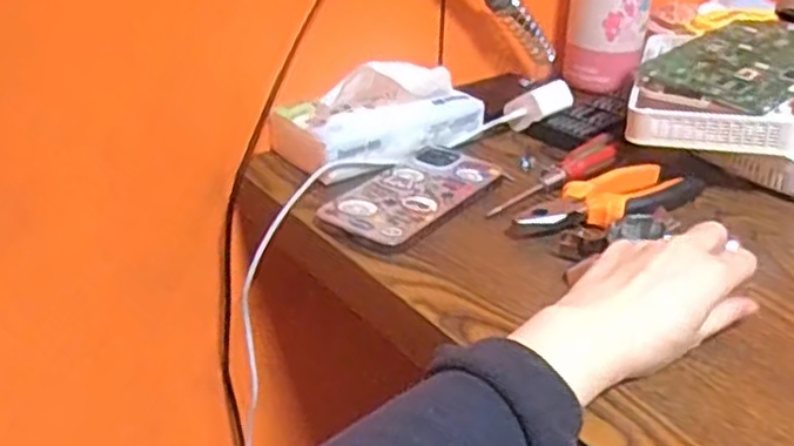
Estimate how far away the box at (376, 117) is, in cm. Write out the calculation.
Edges: (270, 144), (484, 102)
True size across the line of sight ≈ 16.4 cm
Size in pixels = √((484 − 270)² + (144 − 102)²) = 218 px
Focal length ≈ 800 px
Distance = focal length × true size / size in pixels = 800 × 16.4 / 218 = 60.2 cm
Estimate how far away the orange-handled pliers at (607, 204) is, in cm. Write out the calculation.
Edges: (513, 232), (698, 179)
True size across the line of sight ≈ 13.2 cm
Size in pixels = √((698 − 513)² + (232 − 179)²) = 192 px
Distance = focal length × true size / size in pixels = 800 × 13.2 / 192 = 55.0 cm
